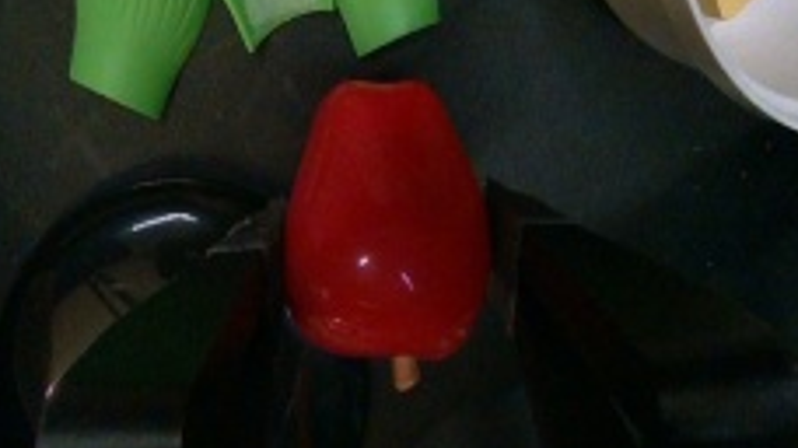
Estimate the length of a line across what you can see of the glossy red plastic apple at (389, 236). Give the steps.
Actual size ≈ 4.5 cm
Edge pixels: (285, 236), (488, 236)
Size in pixels = 488 - 285 = 203 px
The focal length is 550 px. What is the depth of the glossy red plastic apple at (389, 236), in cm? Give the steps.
Depth = focal length × actual size / size in pixels = 550 × 4.5 / 203 = 12.2 cm
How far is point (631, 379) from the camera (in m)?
0.078
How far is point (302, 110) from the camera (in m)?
0.153
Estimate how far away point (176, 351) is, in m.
0.080
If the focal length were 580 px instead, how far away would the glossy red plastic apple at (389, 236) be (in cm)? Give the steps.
Depth = focal length × actual size / size in pixels = 580 × 4.5 / 203 = 12.9 cm
